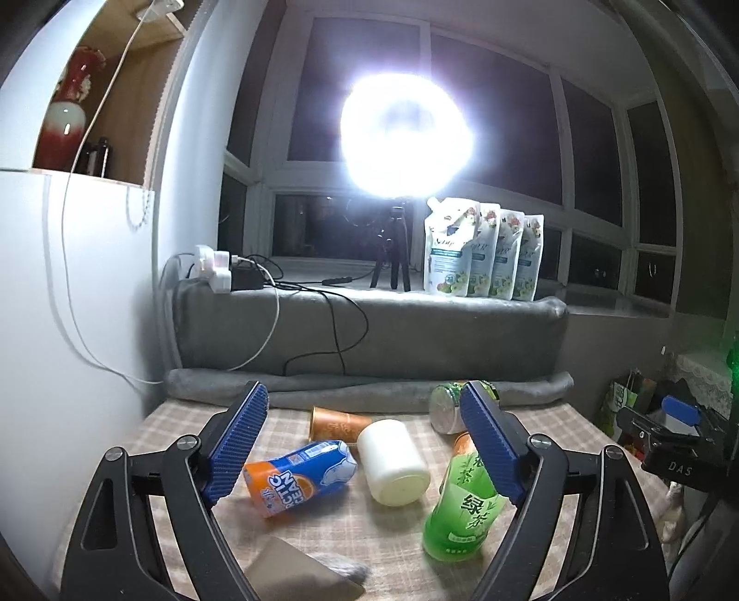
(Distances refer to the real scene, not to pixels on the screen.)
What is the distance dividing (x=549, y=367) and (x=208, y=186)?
0.964m

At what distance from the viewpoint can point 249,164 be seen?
1052 mm

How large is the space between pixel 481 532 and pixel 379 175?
1.944 feet

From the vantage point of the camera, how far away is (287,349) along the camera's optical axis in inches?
19.34

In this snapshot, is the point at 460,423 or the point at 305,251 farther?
the point at 305,251

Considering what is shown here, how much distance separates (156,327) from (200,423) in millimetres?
232

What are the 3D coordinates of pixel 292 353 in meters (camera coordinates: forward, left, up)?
(0.494, 0.129, -0.082)

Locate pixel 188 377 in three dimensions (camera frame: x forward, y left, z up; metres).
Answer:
(0.435, 0.319, -0.126)

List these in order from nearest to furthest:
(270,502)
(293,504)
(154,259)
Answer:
(270,502) → (293,504) → (154,259)

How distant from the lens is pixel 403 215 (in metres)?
0.575

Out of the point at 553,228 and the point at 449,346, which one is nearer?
the point at 449,346

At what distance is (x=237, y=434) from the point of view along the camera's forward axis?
8.6 cm

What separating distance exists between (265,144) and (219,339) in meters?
0.980

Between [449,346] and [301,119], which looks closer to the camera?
[449,346]

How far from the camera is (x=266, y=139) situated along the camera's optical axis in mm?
1048

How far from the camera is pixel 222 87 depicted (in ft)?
1.765

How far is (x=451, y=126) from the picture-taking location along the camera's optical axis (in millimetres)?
504

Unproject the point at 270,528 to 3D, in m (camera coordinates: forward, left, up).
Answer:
(0.223, 0.099, -0.234)

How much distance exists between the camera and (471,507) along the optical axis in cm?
16.9

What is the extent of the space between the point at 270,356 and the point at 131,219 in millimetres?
366

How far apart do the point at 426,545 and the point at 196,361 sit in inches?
19.64

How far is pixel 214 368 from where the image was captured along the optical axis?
0.490m

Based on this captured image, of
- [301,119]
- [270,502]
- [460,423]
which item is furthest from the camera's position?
[301,119]
